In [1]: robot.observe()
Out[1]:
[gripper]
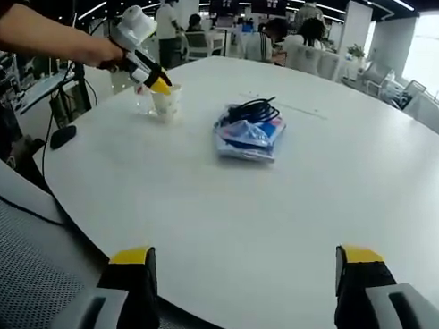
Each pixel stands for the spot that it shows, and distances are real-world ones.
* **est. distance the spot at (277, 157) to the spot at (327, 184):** 10.8 cm
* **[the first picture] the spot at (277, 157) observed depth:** 34.9 cm
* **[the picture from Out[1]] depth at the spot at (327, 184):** 29.4 cm
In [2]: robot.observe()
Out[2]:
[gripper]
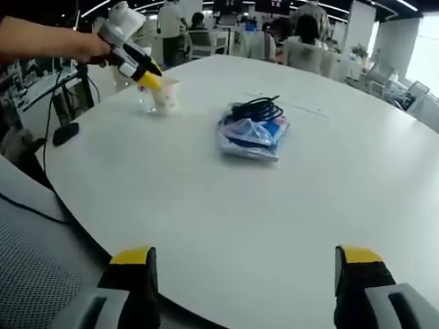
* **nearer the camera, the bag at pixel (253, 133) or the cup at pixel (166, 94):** the bag
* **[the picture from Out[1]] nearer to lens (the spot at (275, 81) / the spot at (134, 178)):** the spot at (134, 178)
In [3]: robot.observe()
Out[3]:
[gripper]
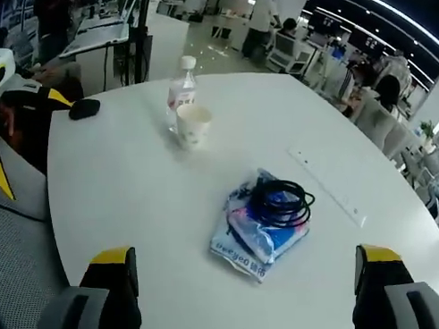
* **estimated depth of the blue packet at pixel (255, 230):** 26.6 cm
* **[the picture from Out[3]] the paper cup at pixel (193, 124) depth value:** 34.1 cm
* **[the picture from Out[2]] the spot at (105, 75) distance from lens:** 158.7 cm
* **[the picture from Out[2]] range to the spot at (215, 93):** 57.7 cm
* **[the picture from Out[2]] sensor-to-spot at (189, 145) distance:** 36.9 cm
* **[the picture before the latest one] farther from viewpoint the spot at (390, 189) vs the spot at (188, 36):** the spot at (188, 36)
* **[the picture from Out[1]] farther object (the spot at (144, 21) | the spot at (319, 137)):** the spot at (319, 137)
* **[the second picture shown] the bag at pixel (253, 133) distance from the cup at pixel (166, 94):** 22.6 cm
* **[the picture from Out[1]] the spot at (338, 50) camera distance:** 371.0 cm
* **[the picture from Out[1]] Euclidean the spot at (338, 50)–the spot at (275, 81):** 503.0 cm
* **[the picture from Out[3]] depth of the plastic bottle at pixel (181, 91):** 35.0 cm
